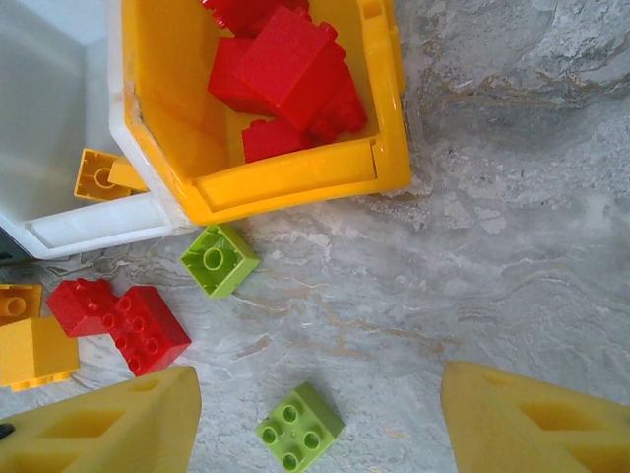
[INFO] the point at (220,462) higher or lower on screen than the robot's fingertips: lower
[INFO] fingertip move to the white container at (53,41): 19.0 cm to the left, 8.2 cm up and 24.0 cm forward
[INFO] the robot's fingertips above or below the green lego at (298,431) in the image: above
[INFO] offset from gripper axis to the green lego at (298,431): 1.0 cm to the left and 9.8 cm down
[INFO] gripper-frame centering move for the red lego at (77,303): 14.6 cm to the left and 6.4 cm down
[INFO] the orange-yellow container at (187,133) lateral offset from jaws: 6.9 cm to the left
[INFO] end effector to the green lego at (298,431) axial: 6.3 cm
